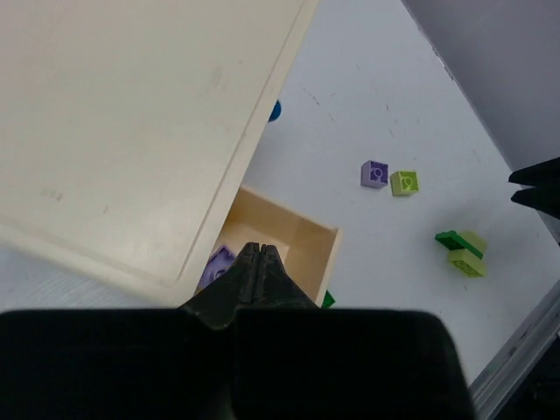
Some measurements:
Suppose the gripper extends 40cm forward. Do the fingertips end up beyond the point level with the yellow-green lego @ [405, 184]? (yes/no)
Yes.
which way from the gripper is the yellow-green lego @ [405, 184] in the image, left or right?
right
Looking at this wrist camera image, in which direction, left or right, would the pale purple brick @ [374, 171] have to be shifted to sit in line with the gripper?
left
